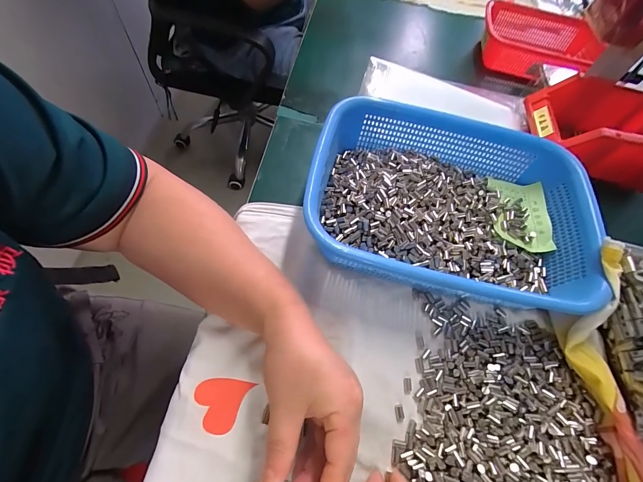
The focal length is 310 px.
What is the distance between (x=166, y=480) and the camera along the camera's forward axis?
0.746 feet

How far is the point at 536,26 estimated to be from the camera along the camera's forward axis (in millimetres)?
624

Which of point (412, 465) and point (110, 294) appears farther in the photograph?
point (110, 294)

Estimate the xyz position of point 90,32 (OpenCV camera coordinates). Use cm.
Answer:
(-80.9, -73.0, 107.4)

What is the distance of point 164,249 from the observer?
265 mm

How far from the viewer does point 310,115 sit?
16.90 inches

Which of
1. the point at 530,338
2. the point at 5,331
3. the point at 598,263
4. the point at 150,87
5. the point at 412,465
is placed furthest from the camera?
the point at 150,87

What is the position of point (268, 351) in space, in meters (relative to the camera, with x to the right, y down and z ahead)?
(-0.038, 0.080, 0.223)

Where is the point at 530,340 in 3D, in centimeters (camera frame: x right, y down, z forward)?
(21.0, 10.0, 30.9)

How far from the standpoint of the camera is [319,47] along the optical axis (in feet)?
1.82

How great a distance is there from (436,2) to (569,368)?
748 millimetres

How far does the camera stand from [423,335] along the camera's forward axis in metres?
0.30

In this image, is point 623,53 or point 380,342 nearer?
point 380,342

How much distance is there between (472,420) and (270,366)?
0.598ft

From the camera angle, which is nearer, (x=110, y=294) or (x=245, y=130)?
(x=110, y=294)

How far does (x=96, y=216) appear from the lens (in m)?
0.23

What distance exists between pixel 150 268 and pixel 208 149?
1.24 m

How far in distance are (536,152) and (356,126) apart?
21.1 centimetres

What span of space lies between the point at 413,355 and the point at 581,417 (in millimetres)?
145

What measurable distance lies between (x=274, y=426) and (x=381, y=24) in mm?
768

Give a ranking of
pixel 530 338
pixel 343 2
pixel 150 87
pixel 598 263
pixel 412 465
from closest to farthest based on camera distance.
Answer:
pixel 412 465, pixel 598 263, pixel 530 338, pixel 343 2, pixel 150 87

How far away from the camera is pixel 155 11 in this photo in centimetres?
80.3

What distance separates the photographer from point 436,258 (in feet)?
1.01
